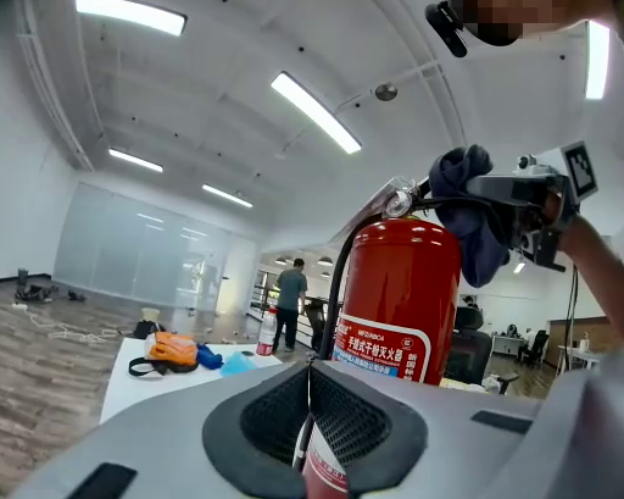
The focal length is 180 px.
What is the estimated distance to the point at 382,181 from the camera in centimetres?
320.9

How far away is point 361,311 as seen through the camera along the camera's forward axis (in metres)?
0.17

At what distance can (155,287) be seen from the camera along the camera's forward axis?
331.3 cm

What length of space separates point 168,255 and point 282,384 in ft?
15.87

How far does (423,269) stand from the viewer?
5.96 inches

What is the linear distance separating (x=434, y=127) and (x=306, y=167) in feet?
7.78

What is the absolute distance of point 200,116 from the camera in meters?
2.66

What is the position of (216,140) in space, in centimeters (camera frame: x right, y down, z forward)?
(-188.3, -221.9, 322.0)

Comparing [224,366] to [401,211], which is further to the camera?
[224,366]

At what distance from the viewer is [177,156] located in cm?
359.7

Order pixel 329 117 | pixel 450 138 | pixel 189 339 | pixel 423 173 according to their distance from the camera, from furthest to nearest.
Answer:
pixel 423 173 → pixel 450 138 → pixel 329 117 → pixel 189 339

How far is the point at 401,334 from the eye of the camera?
13.9cm

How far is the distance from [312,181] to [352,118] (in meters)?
1.69

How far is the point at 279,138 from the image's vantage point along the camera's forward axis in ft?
10.09

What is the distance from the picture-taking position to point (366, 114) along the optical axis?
2332 mm

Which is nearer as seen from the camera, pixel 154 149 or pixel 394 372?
pixel 394 372

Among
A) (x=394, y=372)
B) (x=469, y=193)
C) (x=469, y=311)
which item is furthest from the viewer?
(x=469, y=311)

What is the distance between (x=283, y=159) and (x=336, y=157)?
106.8 cm

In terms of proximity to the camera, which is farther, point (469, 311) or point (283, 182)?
point (283, 182)

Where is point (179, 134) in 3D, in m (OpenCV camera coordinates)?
(-2.664, -2.429, 3.019)

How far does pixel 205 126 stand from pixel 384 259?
412.6cm

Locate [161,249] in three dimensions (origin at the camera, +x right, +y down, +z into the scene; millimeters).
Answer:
(-3427, -82, 3510)

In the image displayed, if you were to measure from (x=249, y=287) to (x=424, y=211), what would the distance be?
17.085ft
